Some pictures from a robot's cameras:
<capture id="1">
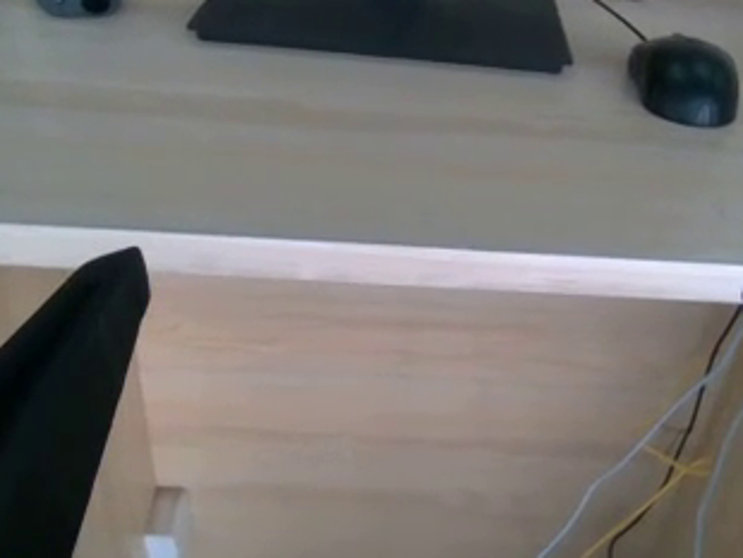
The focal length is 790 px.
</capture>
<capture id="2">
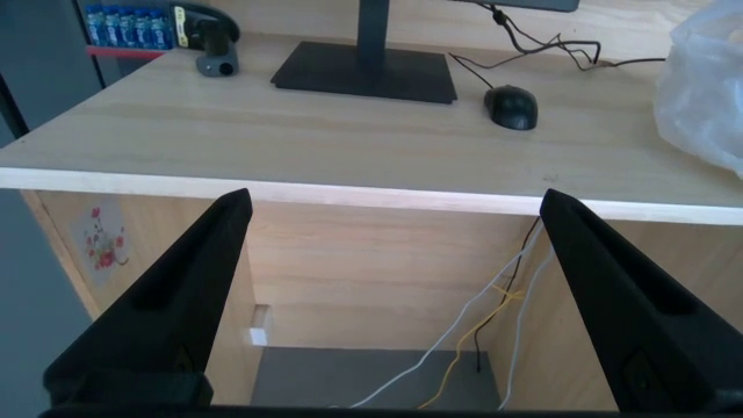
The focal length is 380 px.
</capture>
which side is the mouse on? right
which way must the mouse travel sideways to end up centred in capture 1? left
